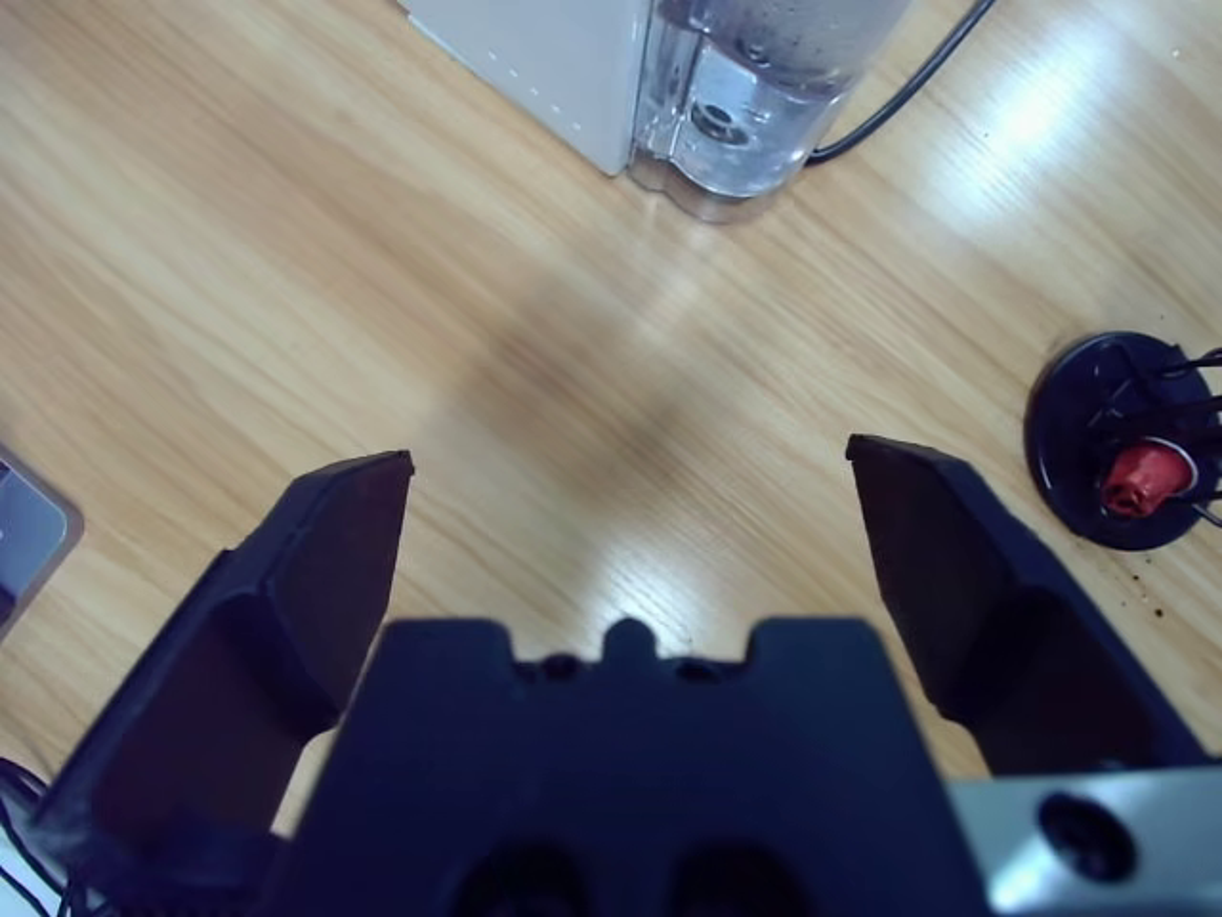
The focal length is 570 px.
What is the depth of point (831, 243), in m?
0.280
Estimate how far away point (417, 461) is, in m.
0.257
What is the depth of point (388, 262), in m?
0.261
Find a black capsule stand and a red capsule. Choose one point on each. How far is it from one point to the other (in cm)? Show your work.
Black capsule stand: pixel (1127, 440), depth ≈ 25.5 cm
Red capsule: pixel (1144, 476), depth ≈ 24.3 cm
Offset in the image plane ≈ 1.7 cm
Depth offset = 25.5 − 24.3 = 1.2 cm
Distance = √(offset in the image plane² + depth offset²) = √(1.7² + 1.2²) = 2.1 cm
